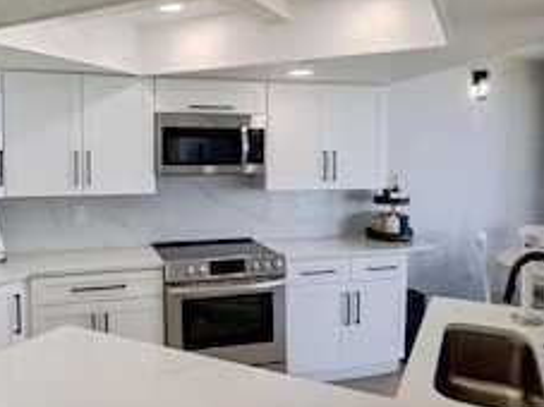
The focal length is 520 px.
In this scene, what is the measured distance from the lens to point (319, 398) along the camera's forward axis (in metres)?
1.36

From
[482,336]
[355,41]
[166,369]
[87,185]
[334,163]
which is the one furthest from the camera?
[334,163]

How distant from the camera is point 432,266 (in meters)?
4.58

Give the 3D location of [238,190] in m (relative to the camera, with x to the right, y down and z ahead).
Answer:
(-0.29, -0.11, 3.95)

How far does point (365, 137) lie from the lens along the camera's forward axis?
3903 millimetres

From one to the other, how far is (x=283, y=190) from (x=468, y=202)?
5.89ft

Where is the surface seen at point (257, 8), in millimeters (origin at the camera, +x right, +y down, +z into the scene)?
(-86, -941, 2450)

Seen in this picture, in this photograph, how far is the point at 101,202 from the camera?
11.7 ft

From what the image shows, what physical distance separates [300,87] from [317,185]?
712 millimetres

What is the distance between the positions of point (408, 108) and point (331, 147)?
0.95 m

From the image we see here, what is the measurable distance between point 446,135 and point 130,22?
9.12 feet

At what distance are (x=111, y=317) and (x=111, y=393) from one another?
185cm

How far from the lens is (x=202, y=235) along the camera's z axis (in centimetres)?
386

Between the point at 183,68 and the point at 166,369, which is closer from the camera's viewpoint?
the point at 166,369

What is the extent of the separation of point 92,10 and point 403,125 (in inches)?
121

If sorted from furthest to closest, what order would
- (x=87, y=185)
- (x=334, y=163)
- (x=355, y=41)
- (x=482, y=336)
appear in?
(x=334, y=163)
(x=87, y=185)
(x=355, y=41)
(x=482, y=336)

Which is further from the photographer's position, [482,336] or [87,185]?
[87,185]

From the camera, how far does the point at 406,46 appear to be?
254cm

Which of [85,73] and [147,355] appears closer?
[147,355]

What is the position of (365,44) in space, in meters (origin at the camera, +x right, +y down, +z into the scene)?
(0.45, -0.81, 2.65)

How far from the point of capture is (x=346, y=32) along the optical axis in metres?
2.69

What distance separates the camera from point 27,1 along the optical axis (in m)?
1.68

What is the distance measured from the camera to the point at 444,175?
4.54 meters
